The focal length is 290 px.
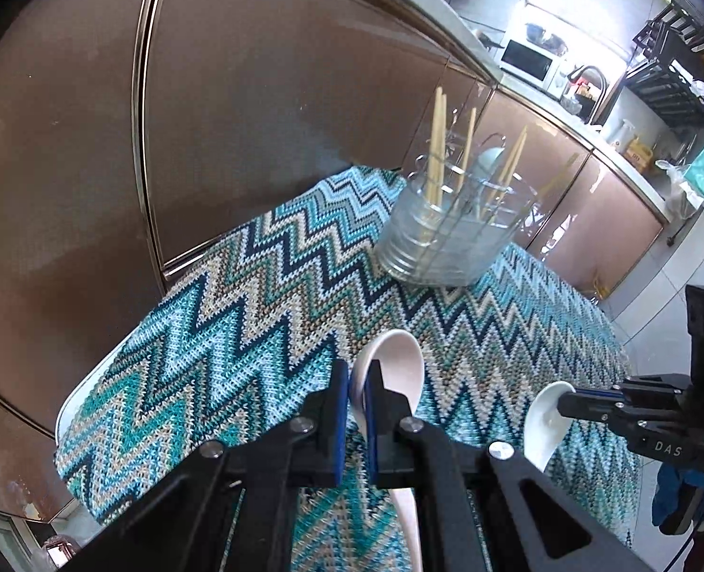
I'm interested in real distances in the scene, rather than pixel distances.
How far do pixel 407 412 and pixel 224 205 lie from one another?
29.2 centimetres

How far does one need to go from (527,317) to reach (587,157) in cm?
94.4

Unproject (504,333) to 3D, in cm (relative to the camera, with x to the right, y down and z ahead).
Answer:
(17.1, 5.3, 29.4)

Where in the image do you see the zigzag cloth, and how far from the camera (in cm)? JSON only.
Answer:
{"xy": [228, 313], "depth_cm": 21.2}

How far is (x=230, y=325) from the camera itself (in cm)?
20.7

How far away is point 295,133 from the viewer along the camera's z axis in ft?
1.008

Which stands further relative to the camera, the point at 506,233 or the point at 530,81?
the point at 530,81

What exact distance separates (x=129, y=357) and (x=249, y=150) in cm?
22.8

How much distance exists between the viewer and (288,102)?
0.263 meters

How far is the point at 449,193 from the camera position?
0.227 metres

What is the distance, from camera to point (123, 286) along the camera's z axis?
22.6 cm

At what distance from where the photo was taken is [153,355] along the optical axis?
0.549 feet

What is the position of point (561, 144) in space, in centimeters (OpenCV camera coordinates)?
(78.8, -54.1, 79.6)

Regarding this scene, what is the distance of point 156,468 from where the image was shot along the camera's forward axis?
12.0cm

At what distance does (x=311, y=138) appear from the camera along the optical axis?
338 mm

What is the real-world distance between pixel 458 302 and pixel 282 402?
0.213 meters

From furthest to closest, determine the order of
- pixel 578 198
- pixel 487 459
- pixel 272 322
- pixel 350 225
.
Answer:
pixel 578 198, pixel 350 225, pixel 272 322, pixel 487 459

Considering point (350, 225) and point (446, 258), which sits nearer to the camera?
point (446, 258)
